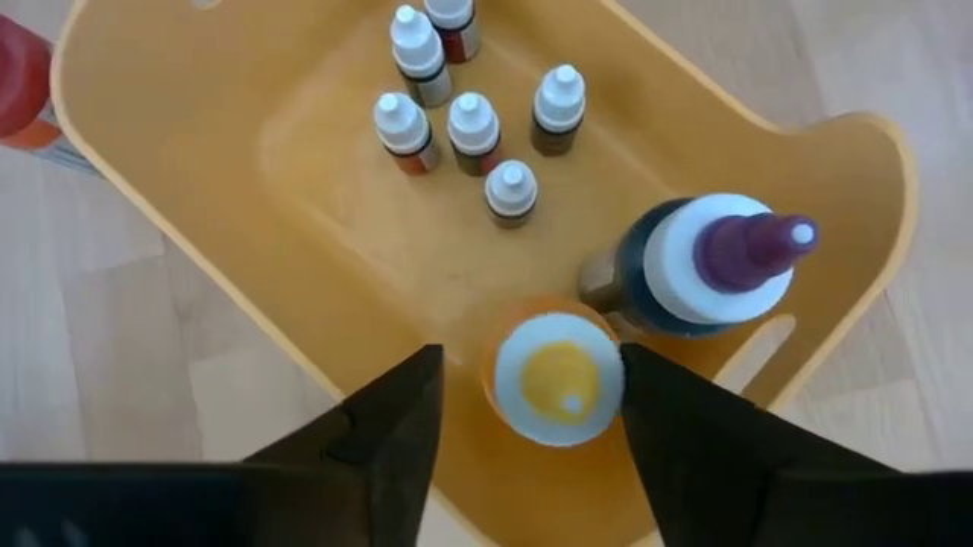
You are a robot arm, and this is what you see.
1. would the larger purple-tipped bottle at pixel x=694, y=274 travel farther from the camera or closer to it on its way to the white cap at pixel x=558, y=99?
farther
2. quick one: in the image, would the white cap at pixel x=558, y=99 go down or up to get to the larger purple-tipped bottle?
down
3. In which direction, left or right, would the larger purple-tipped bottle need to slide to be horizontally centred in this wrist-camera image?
left
